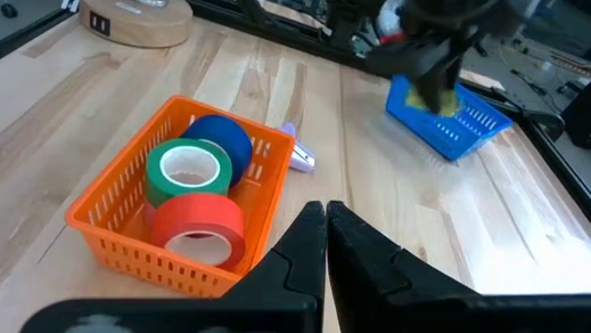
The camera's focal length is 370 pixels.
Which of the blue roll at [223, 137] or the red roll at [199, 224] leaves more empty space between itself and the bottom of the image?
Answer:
The blue roll.
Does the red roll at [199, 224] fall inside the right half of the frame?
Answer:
No.
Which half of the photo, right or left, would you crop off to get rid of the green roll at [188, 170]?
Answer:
Left.
